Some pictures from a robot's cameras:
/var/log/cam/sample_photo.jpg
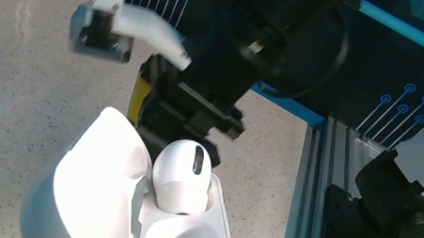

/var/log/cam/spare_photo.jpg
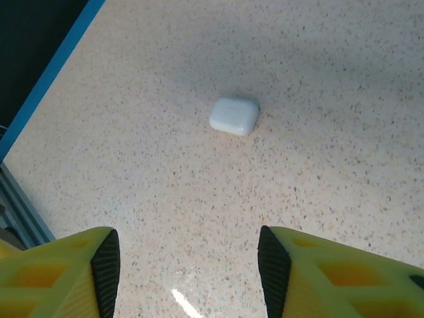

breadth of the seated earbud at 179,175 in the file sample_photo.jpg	0.6 inches
